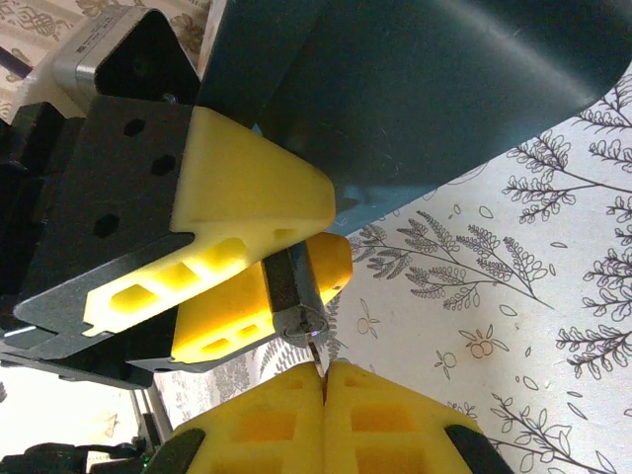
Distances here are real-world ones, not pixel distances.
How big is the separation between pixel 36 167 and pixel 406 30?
98 mm

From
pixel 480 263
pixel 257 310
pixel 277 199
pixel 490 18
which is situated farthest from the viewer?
pixel 480 263

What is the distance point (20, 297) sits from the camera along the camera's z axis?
0.07m

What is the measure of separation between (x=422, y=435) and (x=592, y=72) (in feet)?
0.23

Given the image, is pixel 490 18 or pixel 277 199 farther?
pixel 277 199

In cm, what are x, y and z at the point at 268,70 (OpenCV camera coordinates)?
(-1.0, -3.3, 7.7)

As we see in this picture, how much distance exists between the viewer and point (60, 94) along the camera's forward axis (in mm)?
131

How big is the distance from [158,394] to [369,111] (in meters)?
0.50

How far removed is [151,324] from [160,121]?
64 mm

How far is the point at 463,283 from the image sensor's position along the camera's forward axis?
148 millimetres

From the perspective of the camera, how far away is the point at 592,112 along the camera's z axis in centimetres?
12.0

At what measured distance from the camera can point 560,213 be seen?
12.3 cm

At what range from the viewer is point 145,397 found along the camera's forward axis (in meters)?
0.53

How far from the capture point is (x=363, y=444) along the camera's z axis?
0.06 m

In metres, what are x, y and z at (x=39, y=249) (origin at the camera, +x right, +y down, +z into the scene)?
(-0.057, 0.003, 0.078)

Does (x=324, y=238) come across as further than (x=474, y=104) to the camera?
Yes

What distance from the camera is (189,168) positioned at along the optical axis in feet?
0.27

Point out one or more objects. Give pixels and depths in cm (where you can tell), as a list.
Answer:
- padlock (294, 301): 8.8 cm
- key (316, 354)
